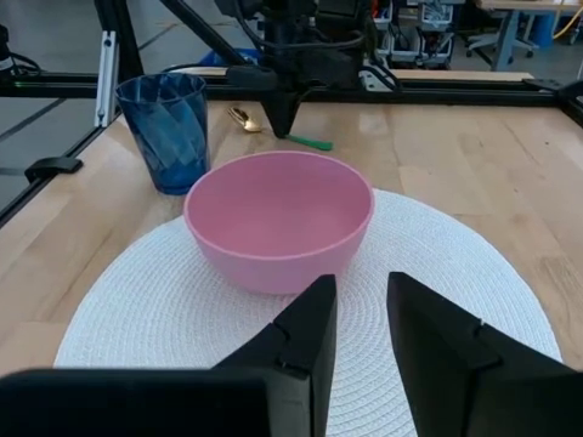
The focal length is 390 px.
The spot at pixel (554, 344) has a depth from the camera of 28 centimeters.
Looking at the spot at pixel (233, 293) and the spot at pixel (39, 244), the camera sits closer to the spot at pixel (233, 293).
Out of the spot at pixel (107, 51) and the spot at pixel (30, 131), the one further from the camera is the spot at pixel (30, 131).
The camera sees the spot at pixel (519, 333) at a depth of 28 centimeters.
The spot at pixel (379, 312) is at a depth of 31 centimeters.
